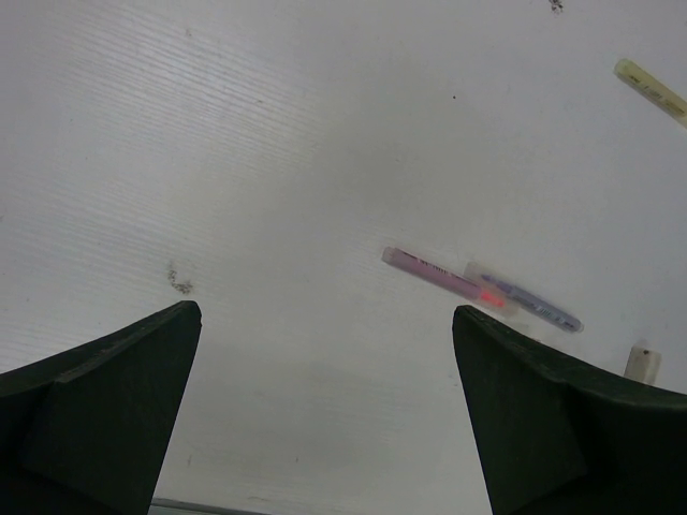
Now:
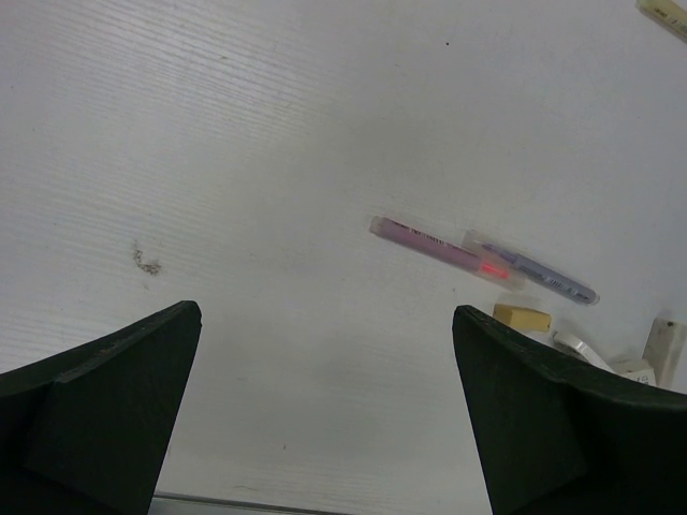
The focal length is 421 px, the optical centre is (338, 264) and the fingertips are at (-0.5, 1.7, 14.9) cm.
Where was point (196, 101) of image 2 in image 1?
[234, 138]
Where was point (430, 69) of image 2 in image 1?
[439, 118]
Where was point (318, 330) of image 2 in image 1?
[332, 350]
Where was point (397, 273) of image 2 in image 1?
[405, 299]
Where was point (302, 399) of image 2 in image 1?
[314, 415]
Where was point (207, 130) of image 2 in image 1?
[242, 164]
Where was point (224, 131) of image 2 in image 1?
[257, 166]
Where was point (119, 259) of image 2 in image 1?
[155, 278]
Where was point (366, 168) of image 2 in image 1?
[380, 203]
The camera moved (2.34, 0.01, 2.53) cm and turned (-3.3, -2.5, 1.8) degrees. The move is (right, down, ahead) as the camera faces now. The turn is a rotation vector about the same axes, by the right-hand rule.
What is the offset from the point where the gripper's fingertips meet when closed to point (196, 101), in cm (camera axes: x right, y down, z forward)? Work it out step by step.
Same point in image 1: (234, 138)
Lens distortion: small
With the camera's turn undone = (234, 138) rotated by (3.3, 2.5, -1.8) degrees = (247, 116)
Disparity in x = 247 - 196 = 51 px
Pixels from centre = 247 - 338 = -91 px
Depth = (focal length × move right - pixels from centre × move ahead) / disparity = (421 × 2.34 - (-91) × 2.53) / 51 = (985.14 - (-230.23)) / 51 = 1215.37 / 51 = 23.8 cm
Right of the camera = (x - centre x) × depth / focal length = (196 - 338) × 23.8 / 421 = -8.0 cm
Down from the camera = (y - centre y) × depth / focal length = (101 - 264) × 23.8 / 421 = -9.2 cm
From the fingertips = (right, down, depth) - fingertips = (-8.0, -9.2, 23.8) - (-0.5, 1.7, 14.9) = (-7.5, -10.9, 8.9) cm
Would closing now pinch that exact spot? no
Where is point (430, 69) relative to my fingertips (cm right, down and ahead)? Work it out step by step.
Same point in image 1: (439, 118)
Lens distortion: small
With the camera's turn undone = (439, 118) rotated by (3.3, 2.5, -1.8) degrees = (456, 85)
Disparity in x = 456 - 430 = 26 px
Pixels from centre = 456 - 338 = 118 px
Depth = (focal length × move right - pixels from centre × move ahead) / disparity = (421 × 2.34 - 118 × 2.53) / 26 = (985.14 - 298.54) / 26 = 686.6 / 26 = 26.4 cm
Right of the camera ≈ 5.8 cm
Down from the camera ≈ -12.4 cm
From the fingertips = (right, down, depth) - fingertips = (5.8, -12.4, 26.4) - (-0.5, 1.7, 14.9) = (6.3, -14.1, 11.5) cm
Would closing now pinch that exact spot? no
